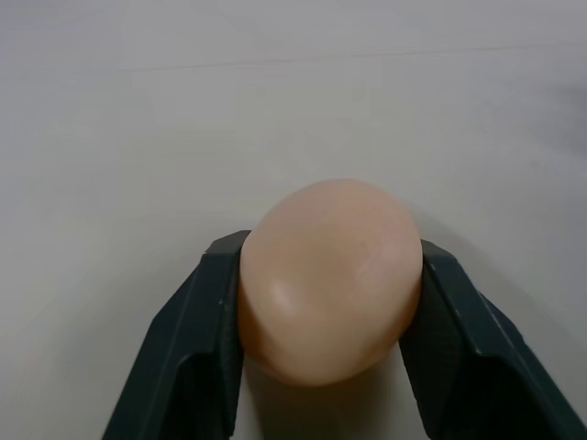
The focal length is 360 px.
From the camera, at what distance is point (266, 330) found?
69 mm

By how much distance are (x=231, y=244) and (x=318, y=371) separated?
0.109 feet

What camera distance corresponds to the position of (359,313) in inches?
2.61

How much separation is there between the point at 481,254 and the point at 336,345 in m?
0.076

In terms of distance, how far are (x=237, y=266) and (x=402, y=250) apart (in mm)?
34

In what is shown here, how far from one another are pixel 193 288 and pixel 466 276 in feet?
0.171

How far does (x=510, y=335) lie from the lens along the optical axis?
0.061 meters

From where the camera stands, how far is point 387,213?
0.256 ft

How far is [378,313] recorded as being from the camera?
0.221ft

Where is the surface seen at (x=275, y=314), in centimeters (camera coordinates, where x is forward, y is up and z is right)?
(6.8, -1.8, -0.3)

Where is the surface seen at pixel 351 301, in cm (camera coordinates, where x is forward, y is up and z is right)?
(6.6, -1.5, 1.1)

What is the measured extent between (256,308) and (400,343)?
3.6cm

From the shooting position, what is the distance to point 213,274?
0.228ft

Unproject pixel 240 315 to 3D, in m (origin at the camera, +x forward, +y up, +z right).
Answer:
(0.072, -0.019, -0.010)

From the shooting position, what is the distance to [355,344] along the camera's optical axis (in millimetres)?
66

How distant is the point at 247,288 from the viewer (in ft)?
0.235

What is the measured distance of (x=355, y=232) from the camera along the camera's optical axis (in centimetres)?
7.2
